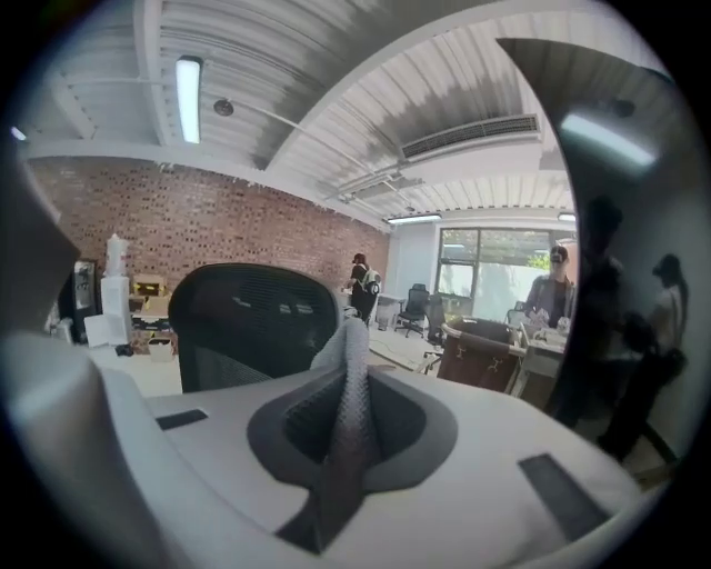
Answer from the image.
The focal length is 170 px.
Now find how far the headrest seen at x=250, y=317 is from the spot at pixel x=366, y=228. Use metres. -> 3.93 m.
Is the spot at pixel x=228, y=240 at a shallower depth than the headrest seen at x=250, y=317? Yes or no? -> No.
How much is the distance from the spot at pixel x=247, y=250 to the spot at pixel x=432, y=286? Use metres. -> 3.75 m.
I'm trying to tell which is farther from the camera, the spot at pixel x=394, y=322 or the spot at pixel x=247, y=250. -> The spot at pixel x=394, y=322.
i need the depth for the spot at pixel x=366, y=228
Use metres. -> 3.88 m.
